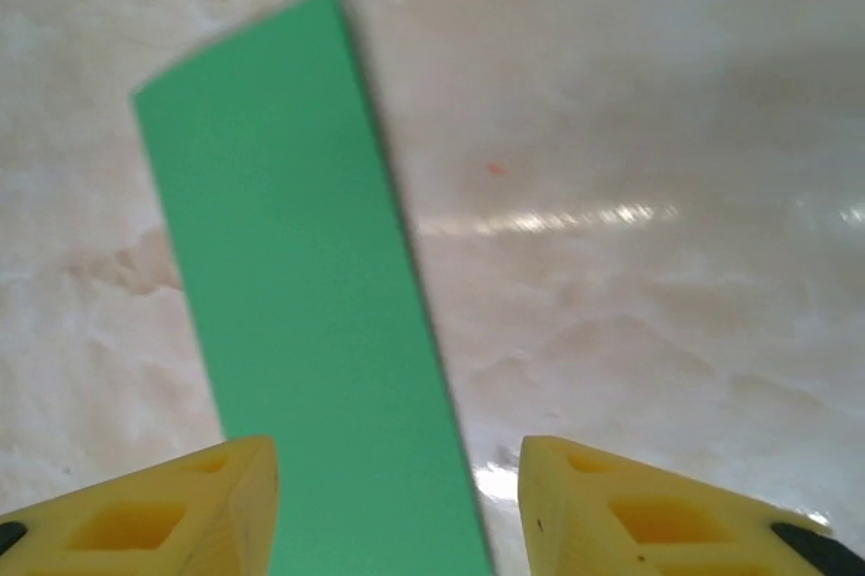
find the forward offset of the paper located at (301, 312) from the fingertips along the gripper's pointing direction
Report lengths in inches. Tell me briefly.
Answer:
Close to 4.1 inches.
to reach the paper do the jaws go right?
Answer:
No
